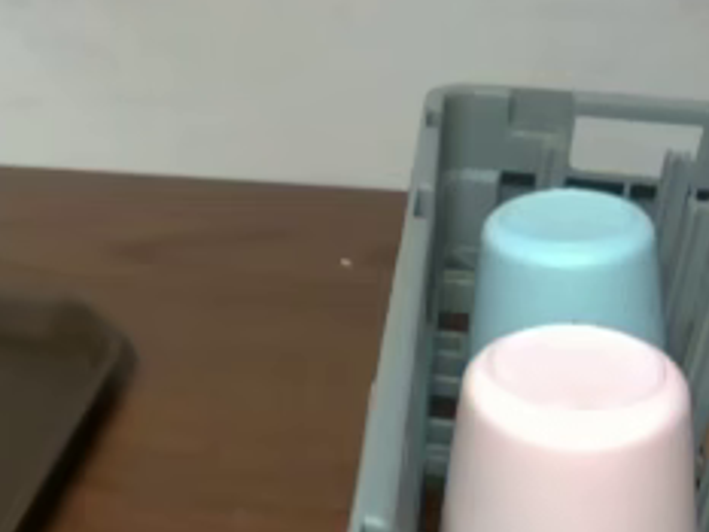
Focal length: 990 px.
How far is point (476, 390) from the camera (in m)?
0.255
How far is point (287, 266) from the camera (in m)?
0.530
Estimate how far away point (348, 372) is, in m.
0.443
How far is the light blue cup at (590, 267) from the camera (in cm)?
30.9
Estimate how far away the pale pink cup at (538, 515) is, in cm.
24.6
